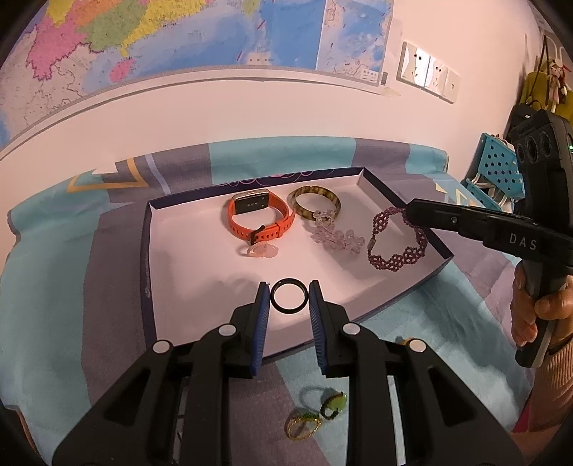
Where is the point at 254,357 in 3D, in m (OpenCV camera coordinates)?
(-0.012, 0.045, 0.069)

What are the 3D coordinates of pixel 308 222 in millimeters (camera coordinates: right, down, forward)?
(24, -11, 252)

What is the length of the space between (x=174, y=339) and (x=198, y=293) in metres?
0.05

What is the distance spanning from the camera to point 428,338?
0.523 ft

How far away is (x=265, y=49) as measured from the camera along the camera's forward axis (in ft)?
0.73

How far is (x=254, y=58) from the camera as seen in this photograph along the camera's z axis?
0.23 meters

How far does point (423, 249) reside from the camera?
15.5 centimetres

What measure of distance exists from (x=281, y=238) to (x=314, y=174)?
10.8cm

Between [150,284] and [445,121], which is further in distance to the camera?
[445,121]

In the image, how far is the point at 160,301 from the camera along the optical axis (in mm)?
160

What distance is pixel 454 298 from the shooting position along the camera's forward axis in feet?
0.63

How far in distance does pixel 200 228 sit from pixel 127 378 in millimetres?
190

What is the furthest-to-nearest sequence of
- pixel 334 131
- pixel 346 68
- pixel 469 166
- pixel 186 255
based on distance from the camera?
pixel 469 166
pixel 334 131
pixel 346 68
pixel 186 255

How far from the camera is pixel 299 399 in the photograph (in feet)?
0.40

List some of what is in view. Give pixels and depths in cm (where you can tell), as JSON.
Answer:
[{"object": "black ring", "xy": [288, 296]}, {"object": "orange watch", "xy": [260, 220]}, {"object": "purple bracelet", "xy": [398, 240]}, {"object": "brown bangle", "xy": [315, 206]}, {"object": "white tray", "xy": [201, 272], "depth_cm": 18.6}, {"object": "blue cloth", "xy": [47, 287]}]

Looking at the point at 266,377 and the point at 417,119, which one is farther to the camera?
the point at 417,119

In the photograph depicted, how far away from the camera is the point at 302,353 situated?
149 mm

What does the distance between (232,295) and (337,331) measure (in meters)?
0.12
